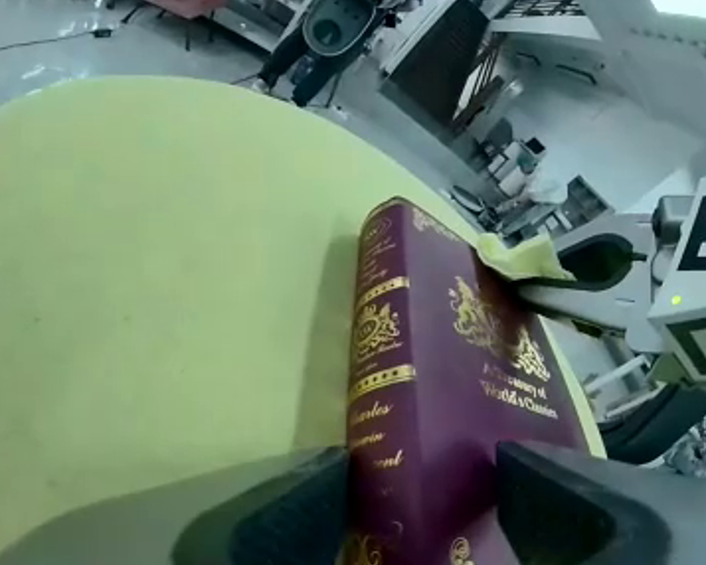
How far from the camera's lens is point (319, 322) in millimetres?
151

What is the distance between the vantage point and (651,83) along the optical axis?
2.003 metres

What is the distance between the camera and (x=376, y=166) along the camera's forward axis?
1.092ft

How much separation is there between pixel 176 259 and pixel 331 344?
0.081 m

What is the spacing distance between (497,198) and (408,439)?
4.102 meters

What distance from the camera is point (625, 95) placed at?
2.731 m

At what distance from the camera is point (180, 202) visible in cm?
14.9

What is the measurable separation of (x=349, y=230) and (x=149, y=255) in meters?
0.131

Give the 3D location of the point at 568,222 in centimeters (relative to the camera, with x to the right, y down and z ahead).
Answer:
(257.7, -78.9, 298.3)

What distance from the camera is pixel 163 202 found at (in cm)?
14.2

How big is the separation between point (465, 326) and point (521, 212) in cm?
342.3

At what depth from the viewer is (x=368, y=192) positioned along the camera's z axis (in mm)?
277

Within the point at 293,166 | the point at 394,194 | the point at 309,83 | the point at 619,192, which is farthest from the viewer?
the point at 619,192

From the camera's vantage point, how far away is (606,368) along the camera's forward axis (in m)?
2.781

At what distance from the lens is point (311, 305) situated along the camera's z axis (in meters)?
0.156

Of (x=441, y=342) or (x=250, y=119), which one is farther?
(x=250, y=119)

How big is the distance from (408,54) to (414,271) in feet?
17.499

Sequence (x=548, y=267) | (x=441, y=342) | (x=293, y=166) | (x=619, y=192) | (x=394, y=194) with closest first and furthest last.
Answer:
1. (x=441, y=342)
2. (x=548, y=267)
3. (x=293, y=166)
4. (x=394, y=194)
5. (x=619, y=192)

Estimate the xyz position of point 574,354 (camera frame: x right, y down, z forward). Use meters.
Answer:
(2.245, 0.738, 2.446)

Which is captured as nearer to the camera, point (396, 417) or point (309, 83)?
point (396, 417)

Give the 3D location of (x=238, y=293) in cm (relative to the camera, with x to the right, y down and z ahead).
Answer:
(-5.3, 0.5, 13.7)

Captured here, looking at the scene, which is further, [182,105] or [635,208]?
[635,208]

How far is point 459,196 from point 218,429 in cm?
332.0
